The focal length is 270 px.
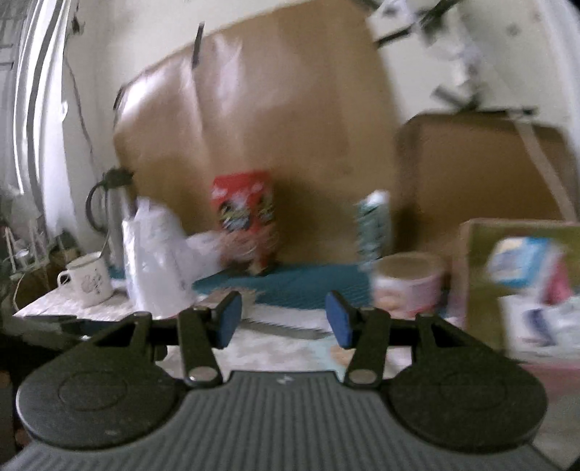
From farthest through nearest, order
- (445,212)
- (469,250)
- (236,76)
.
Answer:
(236,76) > (445,212) > (469,250)

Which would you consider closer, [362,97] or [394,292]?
[394,292]

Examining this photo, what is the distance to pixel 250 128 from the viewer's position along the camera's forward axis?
0.53 metres

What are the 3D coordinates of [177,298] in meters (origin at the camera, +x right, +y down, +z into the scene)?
(-0.132, 0.082, 0.317)

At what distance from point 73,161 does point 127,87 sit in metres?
0.30

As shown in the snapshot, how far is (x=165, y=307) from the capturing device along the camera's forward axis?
30.6 cm

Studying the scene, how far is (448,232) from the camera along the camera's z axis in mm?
407

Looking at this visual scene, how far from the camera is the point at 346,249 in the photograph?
0.52 metres

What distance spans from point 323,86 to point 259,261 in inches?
13.57

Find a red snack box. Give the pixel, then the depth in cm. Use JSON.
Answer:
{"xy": [246, 217], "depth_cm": 46.7}

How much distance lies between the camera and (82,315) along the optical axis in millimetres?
375

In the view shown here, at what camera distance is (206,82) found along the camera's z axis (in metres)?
0.54

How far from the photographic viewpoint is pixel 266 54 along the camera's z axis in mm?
469

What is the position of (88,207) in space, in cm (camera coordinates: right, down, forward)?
(-48.2, -6.4, 54.6)

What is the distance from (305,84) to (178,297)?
0.43m

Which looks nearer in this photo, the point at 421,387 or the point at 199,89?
the point at 421,387

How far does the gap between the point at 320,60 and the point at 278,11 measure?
16.4cm

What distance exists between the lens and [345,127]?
456 mm
